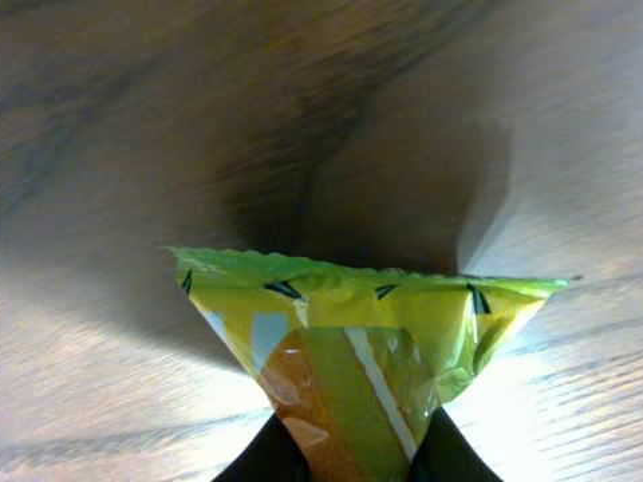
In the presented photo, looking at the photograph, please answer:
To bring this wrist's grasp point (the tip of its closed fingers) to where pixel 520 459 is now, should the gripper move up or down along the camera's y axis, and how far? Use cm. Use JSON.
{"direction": "down", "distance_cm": 2.7}

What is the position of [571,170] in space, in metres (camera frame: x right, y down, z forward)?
(0.042, -0.012, 0.069)

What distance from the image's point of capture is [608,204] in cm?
7.3

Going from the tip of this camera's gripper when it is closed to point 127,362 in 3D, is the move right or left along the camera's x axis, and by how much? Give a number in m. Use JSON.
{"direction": "left", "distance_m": 0.045}

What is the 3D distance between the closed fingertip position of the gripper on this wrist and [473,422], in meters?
0.034

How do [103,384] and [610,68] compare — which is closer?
[610,68]

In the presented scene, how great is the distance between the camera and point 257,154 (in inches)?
2.65

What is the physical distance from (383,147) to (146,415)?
0.255 feet

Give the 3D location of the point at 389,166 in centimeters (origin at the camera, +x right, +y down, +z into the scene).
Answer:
(1.1, -1.2, 6.9)

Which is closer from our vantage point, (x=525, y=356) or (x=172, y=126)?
(x=172, y=126)

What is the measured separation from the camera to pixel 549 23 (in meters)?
0.057

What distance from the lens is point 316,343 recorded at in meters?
0.063

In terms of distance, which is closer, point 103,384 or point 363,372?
point 363,372

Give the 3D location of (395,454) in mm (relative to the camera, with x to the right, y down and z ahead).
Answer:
(11, 32, 64)

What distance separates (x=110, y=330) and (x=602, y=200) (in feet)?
0.305

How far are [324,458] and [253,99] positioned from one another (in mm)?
54

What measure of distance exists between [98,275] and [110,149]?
0.024 meters

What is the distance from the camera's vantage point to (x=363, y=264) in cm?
7.8

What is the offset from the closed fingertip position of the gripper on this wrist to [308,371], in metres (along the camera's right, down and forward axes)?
(-0.009, -0.015, -0.032)

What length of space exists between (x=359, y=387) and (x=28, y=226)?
5.8 cm

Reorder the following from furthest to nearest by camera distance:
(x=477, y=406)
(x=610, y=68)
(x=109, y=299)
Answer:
(x=477, y=406)
(x=109, y=299)
(x=610, y=68)

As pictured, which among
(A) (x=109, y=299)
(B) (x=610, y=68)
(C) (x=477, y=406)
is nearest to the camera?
(B) (x=610, y=68)

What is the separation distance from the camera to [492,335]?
2.76 inches

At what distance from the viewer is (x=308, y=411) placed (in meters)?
0.064

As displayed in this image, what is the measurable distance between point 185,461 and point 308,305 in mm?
70

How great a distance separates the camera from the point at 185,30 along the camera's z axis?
0.190 ft

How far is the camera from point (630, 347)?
9.3 centimetres
